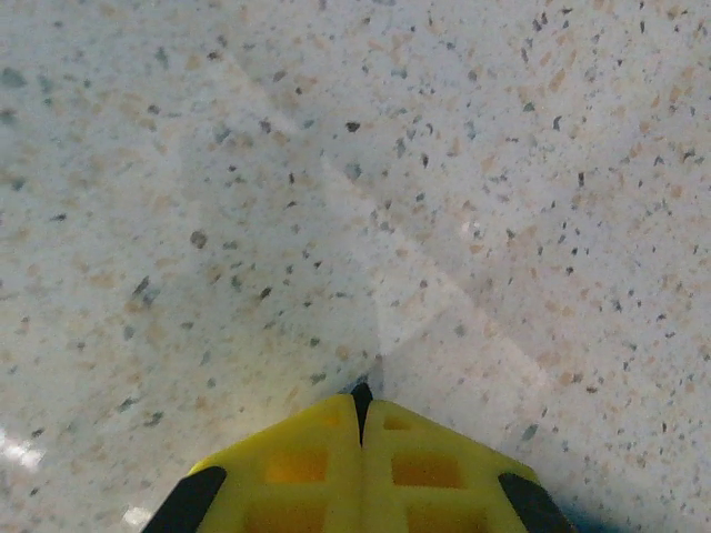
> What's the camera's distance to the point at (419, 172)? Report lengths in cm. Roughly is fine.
Approx. 10 cm.
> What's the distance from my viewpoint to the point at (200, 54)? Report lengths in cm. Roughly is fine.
Approx. 8 cm.
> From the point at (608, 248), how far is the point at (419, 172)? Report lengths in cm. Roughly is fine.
Approx. 6 cm.
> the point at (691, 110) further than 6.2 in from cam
No.
